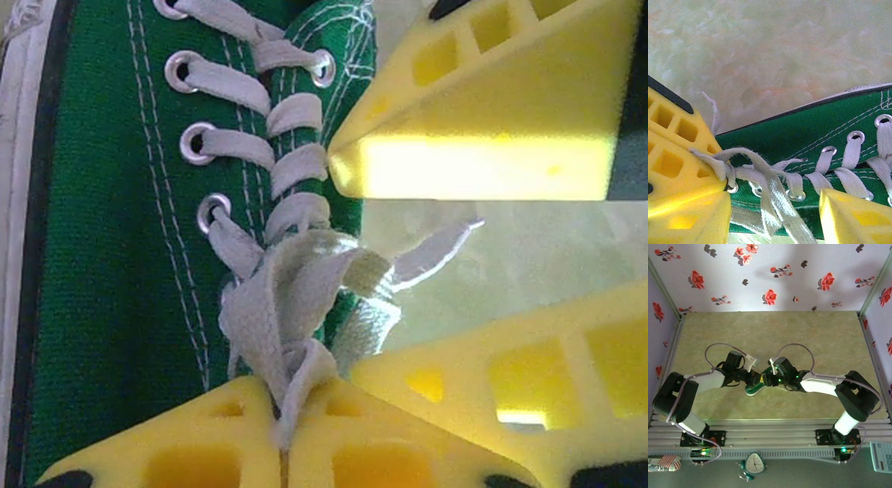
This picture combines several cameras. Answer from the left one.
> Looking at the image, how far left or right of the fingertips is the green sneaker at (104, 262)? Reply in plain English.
Approximately 3.4 cm to the left.
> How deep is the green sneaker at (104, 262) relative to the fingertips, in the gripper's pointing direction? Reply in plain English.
Something like 2.0 cm.
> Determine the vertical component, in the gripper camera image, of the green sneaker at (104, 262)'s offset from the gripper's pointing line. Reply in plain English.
Just 0.7 cm up.
